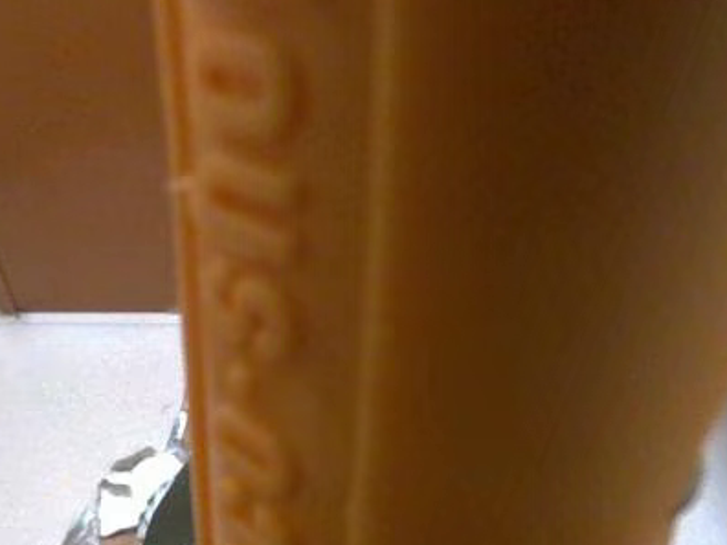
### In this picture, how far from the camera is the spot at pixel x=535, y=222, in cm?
4 centimeters

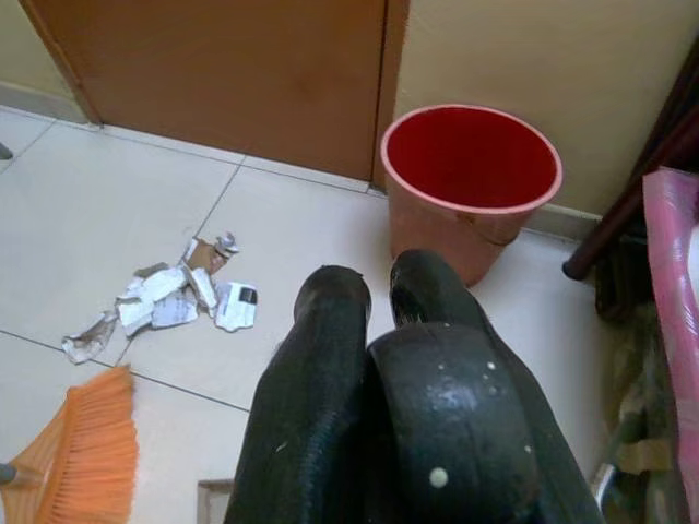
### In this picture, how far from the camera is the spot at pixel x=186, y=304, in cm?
88 centimeters

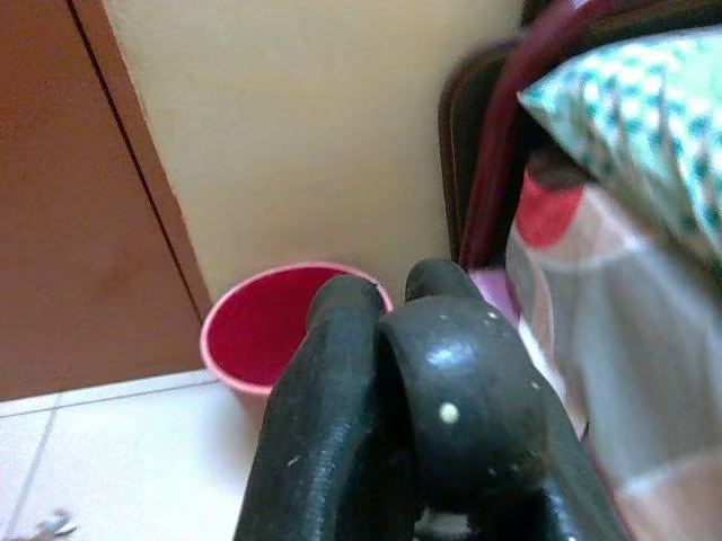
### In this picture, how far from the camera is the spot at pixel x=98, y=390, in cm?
97 centimeters

